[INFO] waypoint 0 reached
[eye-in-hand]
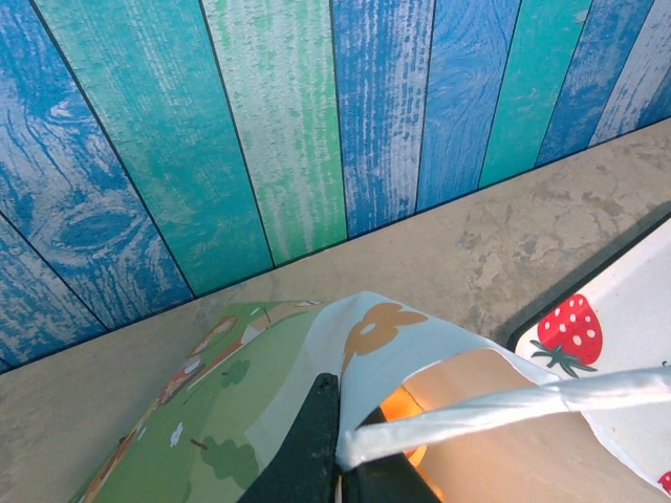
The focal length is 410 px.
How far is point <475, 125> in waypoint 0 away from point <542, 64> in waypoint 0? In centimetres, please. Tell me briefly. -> 9.3cm
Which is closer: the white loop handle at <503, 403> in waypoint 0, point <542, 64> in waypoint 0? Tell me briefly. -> Pretty sure it's the white loop handle at <503, 403> in waypoint 0.
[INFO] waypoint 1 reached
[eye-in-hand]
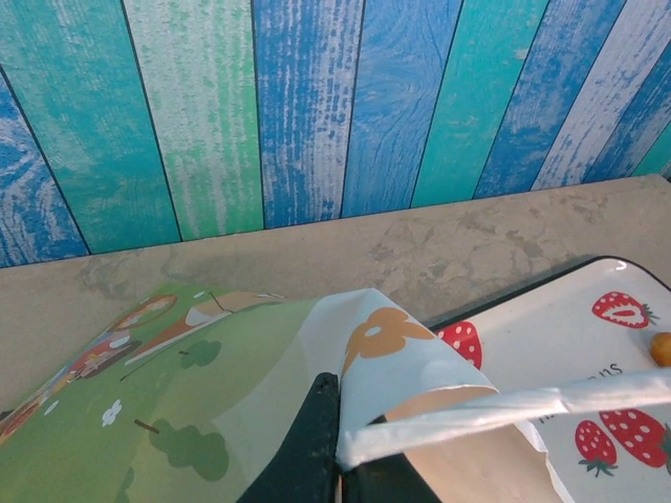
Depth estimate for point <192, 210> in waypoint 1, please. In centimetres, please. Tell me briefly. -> About 44.1cm from the camera.
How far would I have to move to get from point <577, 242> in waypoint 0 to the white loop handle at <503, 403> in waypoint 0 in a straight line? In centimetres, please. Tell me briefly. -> Somewhere around 45.3cm.
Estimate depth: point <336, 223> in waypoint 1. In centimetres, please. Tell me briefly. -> About 48.4cm.
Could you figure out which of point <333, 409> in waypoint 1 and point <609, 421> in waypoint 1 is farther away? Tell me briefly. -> I'd go with point <609, 421> in waypoint 1.
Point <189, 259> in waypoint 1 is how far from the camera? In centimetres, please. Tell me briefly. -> About 42.7cm from the camera.
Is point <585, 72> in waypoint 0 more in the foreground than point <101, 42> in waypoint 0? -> no
